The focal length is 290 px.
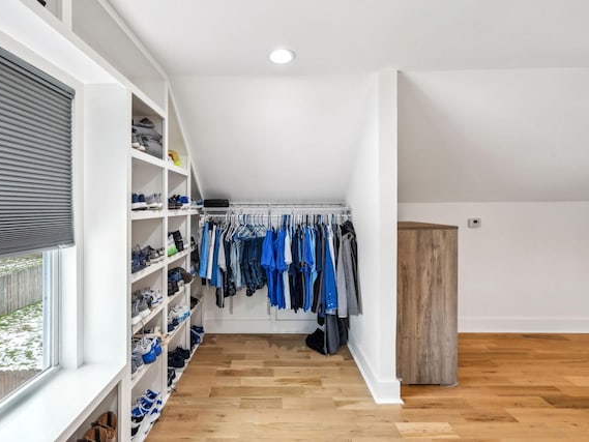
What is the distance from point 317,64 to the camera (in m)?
2.01

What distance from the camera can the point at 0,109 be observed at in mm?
1021

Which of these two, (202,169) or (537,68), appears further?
(202,169)

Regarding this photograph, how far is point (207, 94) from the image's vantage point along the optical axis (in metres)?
2.28

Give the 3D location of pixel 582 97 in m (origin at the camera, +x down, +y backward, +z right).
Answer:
(-0.97, -2.34, 2.25)

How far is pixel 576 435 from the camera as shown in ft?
5.94

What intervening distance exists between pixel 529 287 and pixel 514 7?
2995mm

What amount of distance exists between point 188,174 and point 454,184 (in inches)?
105

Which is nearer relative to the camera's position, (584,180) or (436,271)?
(436,271)

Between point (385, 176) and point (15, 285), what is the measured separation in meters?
2.15

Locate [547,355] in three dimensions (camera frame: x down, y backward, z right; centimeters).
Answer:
(126, -278, 235)

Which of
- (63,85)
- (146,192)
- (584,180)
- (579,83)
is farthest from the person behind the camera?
(584,180)

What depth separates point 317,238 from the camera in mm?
2793

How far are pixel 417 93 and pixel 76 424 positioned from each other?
9.21 ft

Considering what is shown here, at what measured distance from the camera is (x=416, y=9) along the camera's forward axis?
4.90 feet

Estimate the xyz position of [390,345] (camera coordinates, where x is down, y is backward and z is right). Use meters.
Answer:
(0.90, -2.11, 0.70)

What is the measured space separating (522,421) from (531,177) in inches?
88.5

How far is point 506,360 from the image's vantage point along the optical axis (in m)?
2.67

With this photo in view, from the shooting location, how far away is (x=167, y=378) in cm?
205

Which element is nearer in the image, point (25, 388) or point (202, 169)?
point (25, 388)

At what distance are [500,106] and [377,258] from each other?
160 cm

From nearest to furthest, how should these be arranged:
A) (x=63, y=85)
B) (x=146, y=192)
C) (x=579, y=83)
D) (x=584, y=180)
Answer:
(x=63, y=85) → (x=146, y=192) → (x=579, y=83) → (x=584, y=180)

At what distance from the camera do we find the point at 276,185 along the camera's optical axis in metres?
3.02
